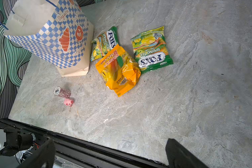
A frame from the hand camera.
Query: Side of the orange-yellow plastic bag near (120, 69) with respect to the end effector: left or right?
Result: right
